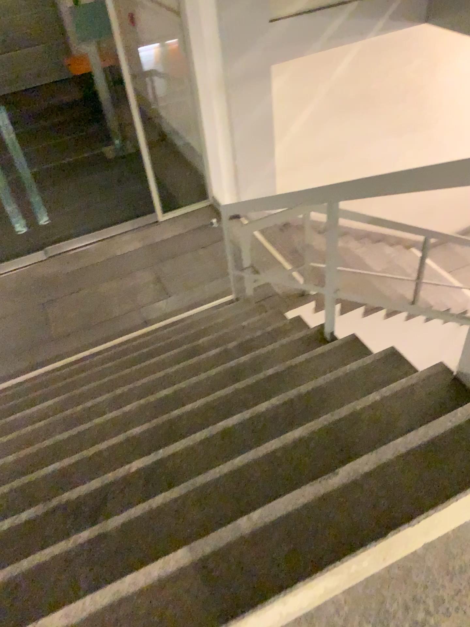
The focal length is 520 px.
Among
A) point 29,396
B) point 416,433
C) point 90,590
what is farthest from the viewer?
point 29,396

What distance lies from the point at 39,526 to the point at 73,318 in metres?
3.00

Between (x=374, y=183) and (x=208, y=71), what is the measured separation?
3.32m

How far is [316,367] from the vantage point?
2529mm

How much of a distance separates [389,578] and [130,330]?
343 centimetres

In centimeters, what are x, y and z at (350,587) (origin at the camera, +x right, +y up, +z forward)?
(27, -64, 119)

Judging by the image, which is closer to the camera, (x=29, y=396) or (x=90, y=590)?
(x=90, y=590)

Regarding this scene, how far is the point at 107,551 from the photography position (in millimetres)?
1646

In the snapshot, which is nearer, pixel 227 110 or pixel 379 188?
pixel 379 188

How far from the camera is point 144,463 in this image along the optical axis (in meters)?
2.09

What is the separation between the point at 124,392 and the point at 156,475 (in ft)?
3.49

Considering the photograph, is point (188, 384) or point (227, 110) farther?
point (227, 110)

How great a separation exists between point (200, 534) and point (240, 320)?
222 centimetres

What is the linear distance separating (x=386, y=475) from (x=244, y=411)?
83 centimetres

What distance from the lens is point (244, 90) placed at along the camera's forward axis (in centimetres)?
488

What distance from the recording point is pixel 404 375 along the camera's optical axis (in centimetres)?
220

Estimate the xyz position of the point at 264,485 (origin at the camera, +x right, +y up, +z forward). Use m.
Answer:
(0.10, -0.60, 1.76)

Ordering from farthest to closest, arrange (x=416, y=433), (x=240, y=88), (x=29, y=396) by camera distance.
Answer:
(x=240, y=88), (x=29, y=396), (x=416, y=433)

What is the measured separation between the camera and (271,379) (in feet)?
8.31

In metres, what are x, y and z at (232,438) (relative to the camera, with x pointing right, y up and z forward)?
(-0.01, -0.53, 2.09)

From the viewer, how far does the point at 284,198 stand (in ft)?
8.15

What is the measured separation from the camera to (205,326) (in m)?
3.88

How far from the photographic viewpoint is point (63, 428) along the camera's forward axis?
2740 mm
